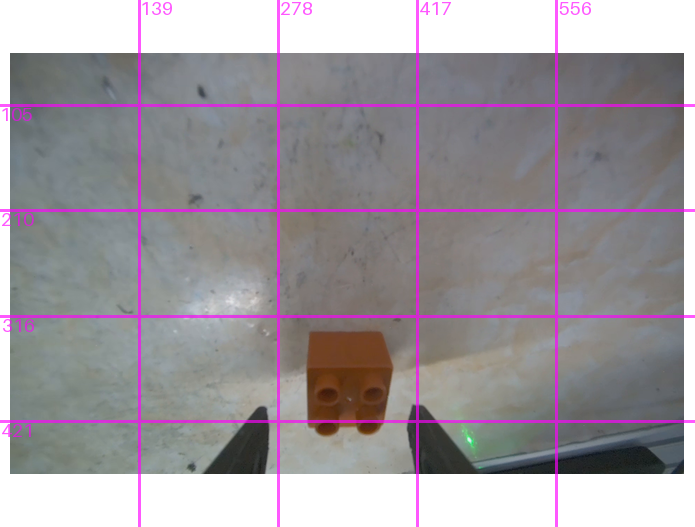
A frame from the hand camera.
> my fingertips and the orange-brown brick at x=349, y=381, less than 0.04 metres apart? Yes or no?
Yes
